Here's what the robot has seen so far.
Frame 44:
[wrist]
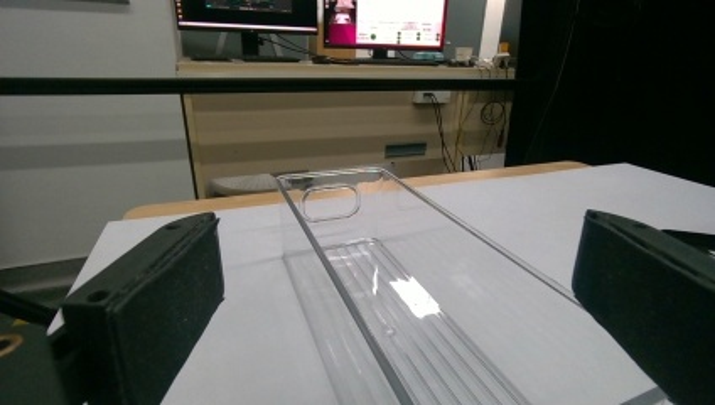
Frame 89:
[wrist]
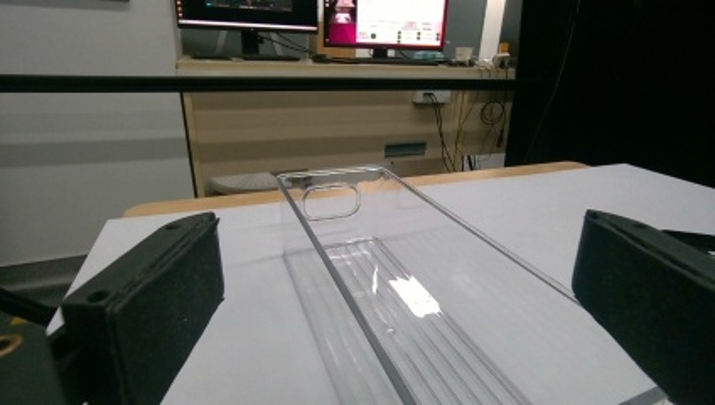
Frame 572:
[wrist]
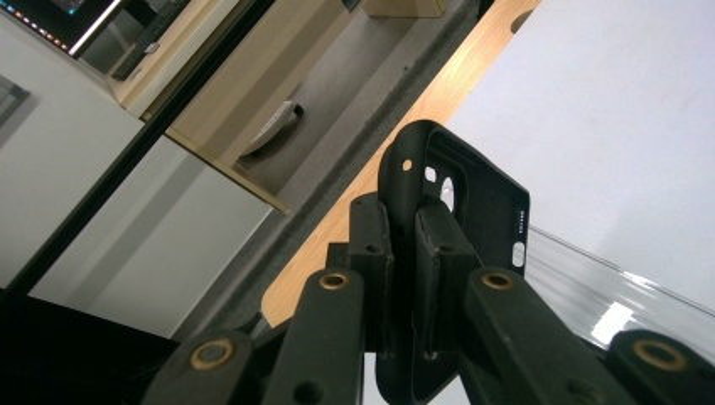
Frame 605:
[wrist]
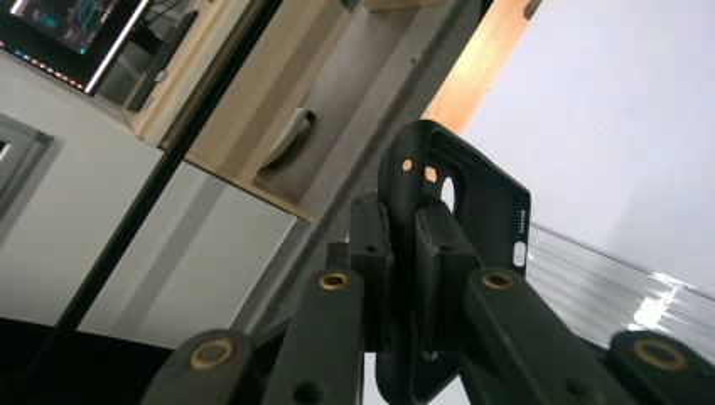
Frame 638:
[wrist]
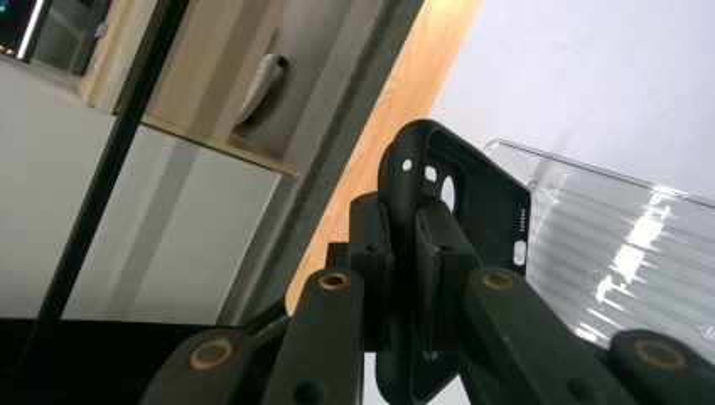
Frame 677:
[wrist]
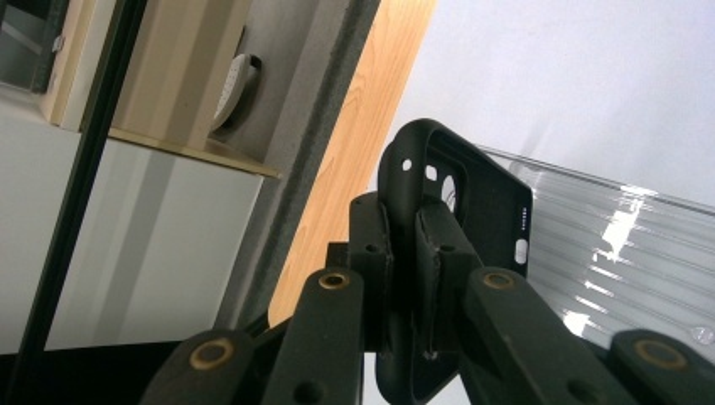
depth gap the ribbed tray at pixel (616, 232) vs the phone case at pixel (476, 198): 0.052 meters.
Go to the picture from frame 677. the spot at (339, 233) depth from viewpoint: 0.380 meters.
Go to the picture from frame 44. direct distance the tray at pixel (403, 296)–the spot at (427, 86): 1.085 meters.
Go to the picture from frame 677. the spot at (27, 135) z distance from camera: 0.924 meters.
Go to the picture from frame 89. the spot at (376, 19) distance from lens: 1.754 meters.
